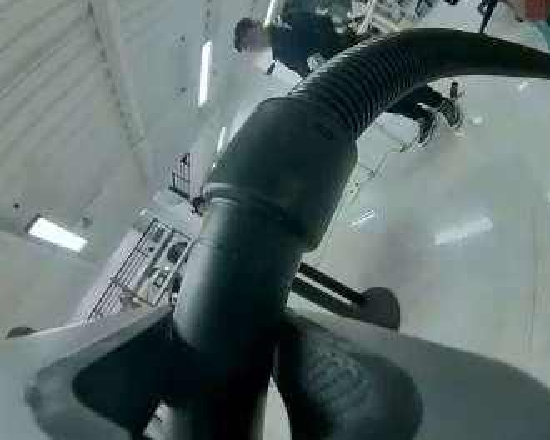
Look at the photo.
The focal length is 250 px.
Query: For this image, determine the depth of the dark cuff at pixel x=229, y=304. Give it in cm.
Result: 9.2 centimeters
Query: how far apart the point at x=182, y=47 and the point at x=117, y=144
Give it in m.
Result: 1.678 meters
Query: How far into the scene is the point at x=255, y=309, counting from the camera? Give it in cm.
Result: 9.5 centimeters
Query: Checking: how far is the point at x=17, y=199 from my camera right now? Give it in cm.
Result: 161.6 centimeters
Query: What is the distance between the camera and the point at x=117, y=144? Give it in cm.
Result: 281.2 centimeters
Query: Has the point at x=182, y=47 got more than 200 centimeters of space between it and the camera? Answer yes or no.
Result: yes
